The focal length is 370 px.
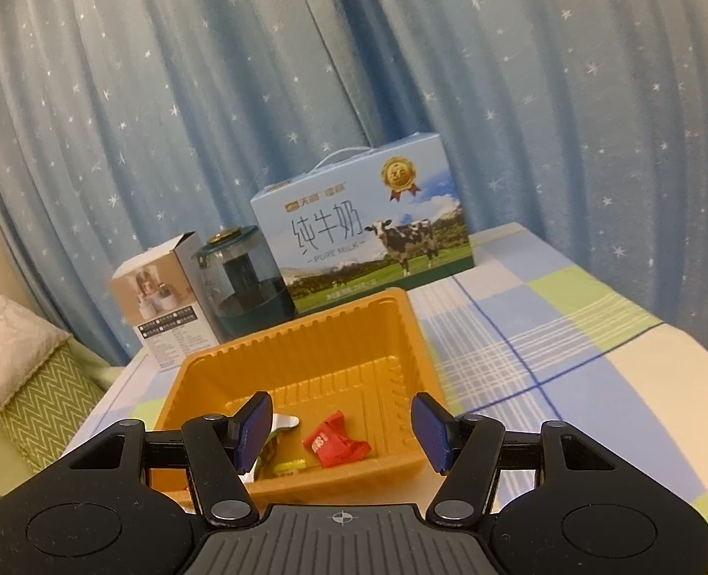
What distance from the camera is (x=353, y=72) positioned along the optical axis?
59.2cm

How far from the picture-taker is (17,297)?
1.138 m

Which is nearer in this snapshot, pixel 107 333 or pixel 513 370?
pixel 513 370

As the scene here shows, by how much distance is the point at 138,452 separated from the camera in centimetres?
6.8

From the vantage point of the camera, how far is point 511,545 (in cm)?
4.5

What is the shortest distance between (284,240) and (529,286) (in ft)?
1.102

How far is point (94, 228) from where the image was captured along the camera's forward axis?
1.022 metres

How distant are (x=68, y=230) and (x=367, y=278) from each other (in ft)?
3.594

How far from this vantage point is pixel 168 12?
0.622 m

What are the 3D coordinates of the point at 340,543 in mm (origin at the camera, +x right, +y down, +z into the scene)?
(-2, 38, 48)

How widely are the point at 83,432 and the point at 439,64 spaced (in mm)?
875

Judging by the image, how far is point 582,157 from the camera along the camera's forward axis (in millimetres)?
611

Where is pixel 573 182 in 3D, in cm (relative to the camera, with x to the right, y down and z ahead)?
(42.6, -20.9, 63.4)

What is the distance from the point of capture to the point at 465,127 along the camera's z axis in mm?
640

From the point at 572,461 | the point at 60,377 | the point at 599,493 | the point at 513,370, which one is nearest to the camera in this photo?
the point at 599,493

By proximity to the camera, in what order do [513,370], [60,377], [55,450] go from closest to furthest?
[513,370] < [55,450] < [60,377]

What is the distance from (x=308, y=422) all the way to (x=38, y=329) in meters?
1.169

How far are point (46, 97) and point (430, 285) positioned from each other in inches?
48.34

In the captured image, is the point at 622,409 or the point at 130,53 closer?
the point at 622,409

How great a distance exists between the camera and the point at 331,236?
52.6 centimetres

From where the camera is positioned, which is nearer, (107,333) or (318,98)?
(318,98)

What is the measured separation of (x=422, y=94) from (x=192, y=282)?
0.499m

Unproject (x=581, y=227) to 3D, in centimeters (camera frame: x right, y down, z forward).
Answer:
(46.2, -12.7, 67.3)
